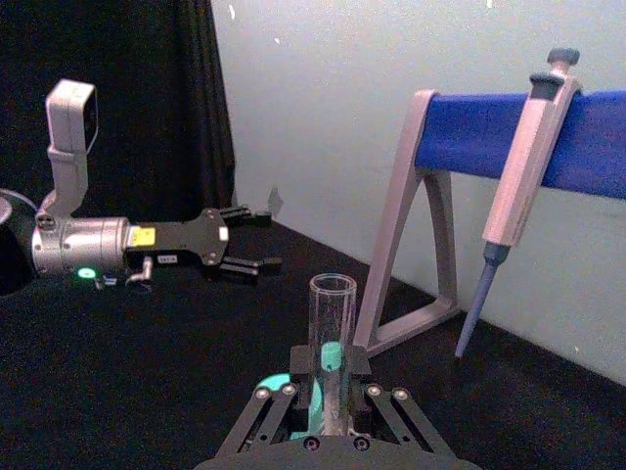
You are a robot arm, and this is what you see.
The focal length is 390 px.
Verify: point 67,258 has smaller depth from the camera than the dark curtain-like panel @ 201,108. yes
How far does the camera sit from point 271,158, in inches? The camera is 33.6 in from point 271,158.
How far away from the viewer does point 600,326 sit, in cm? Maybe 38.3 cm.
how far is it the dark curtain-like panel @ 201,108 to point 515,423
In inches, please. I get 35.2 in.
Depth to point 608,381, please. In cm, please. Maybe 37.2 cm.
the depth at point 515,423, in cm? Its depth is about 32.9 cm.
